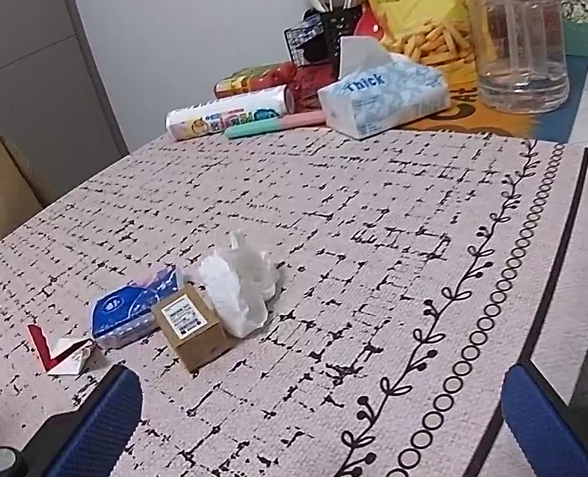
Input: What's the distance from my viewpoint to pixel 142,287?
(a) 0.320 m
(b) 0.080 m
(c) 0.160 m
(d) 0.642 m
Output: a
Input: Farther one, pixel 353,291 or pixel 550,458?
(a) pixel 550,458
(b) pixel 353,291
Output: b
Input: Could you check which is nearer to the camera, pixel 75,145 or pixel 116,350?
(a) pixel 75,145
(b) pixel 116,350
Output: b
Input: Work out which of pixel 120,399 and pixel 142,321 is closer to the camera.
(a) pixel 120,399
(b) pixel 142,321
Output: a
